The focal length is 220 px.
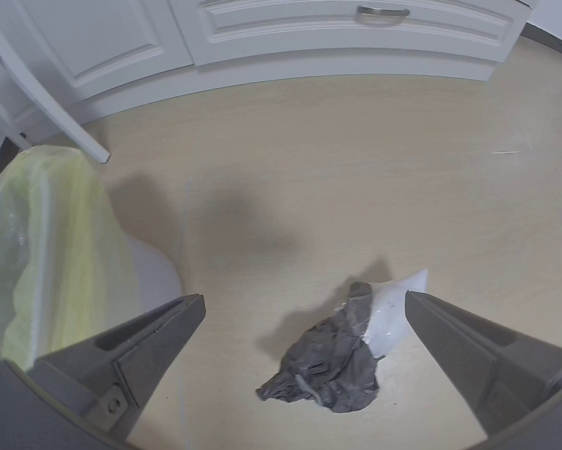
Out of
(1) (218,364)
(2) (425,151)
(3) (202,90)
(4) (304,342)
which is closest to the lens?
(4) (304,342)

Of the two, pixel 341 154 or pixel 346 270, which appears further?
pixel 341 154

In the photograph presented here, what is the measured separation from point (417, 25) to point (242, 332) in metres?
0.64

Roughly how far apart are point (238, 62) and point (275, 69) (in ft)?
0.29

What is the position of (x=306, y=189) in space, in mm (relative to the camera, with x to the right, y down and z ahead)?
(43, -58, 356)

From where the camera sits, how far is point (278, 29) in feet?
1.03

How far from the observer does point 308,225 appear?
0.34m

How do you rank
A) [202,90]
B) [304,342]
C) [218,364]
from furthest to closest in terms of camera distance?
[202,90]
[218,364]
[304,342]

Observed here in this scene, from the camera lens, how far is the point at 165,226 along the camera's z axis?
37.1cm

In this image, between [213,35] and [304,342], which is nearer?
[304,342]

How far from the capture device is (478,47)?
0.925 feet

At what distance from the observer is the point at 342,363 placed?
0.19 meters

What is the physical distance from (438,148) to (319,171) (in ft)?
0.81

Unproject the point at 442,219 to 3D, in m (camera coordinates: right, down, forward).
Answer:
(0.266, 0.000, 0.307)

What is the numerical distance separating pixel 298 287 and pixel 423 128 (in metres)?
0.39

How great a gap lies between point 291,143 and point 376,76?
0.29 meters

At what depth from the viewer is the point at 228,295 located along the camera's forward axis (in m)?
0.32

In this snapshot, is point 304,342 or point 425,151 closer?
point 304,342

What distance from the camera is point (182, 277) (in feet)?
1.12

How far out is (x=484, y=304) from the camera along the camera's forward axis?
0.26m

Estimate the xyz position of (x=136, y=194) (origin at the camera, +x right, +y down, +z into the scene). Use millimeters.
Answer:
(-293, -51, 397)

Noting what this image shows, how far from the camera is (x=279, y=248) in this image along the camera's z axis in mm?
334

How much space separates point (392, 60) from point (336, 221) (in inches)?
15.93
